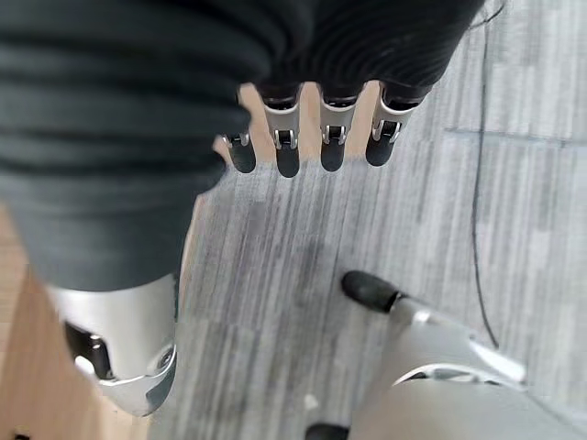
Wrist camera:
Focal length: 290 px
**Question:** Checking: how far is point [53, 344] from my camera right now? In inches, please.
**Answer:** 24.2

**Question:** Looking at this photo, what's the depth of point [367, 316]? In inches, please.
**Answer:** 23.4

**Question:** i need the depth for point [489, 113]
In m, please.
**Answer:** 0.604

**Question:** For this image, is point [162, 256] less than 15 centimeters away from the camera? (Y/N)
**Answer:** Y

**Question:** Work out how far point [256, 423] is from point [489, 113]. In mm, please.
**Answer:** 808

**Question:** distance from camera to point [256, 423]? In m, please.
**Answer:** 0.604

